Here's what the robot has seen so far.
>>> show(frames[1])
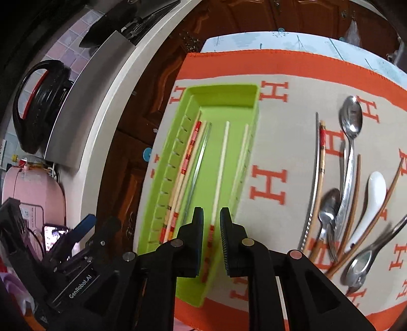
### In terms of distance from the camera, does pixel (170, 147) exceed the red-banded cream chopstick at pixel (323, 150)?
Yes

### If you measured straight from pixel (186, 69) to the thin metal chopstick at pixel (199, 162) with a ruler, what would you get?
They're about 219 mm apart.

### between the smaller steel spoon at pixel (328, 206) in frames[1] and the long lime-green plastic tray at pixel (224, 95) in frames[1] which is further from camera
Looks like the long lime-green plastic tray.

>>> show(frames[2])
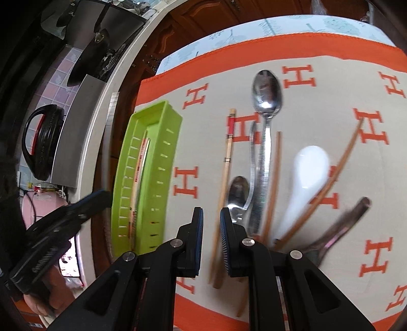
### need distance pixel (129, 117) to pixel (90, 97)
About 159 mm, straight-line.

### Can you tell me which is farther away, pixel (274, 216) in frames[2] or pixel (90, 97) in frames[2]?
Pixel (90, 97) in frames[2].

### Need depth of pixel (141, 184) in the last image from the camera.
281 mm, roughly.

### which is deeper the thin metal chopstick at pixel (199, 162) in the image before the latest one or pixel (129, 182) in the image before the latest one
I'd go with pixel (129, 182) in the image before the latest one.

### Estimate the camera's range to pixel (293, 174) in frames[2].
Estimated at 142 mm.

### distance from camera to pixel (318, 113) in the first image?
About 175 mm from the camera.

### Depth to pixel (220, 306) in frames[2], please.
I'd estimate 159 mm.

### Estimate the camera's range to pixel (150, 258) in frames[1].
I'd estimate 70 mm.

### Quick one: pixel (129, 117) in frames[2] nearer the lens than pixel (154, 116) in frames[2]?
No

